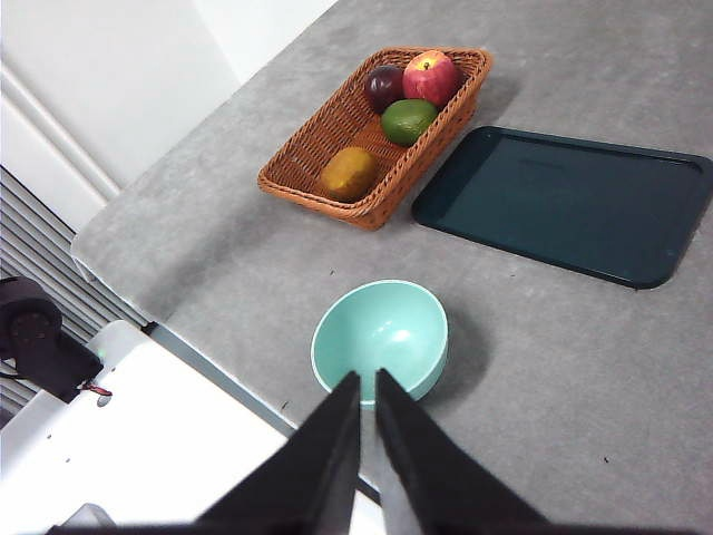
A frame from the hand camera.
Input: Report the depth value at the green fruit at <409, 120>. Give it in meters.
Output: 0.597 m.
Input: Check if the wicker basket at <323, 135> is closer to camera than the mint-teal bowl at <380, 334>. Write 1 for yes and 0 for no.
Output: 0
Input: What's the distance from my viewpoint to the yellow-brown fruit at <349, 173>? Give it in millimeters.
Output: 580 mm.
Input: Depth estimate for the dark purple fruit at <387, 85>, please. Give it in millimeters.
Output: 650 mm.
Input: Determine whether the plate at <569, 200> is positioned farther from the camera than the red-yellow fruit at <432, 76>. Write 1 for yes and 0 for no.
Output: 0
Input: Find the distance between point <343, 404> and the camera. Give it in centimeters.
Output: 10.2 cm.
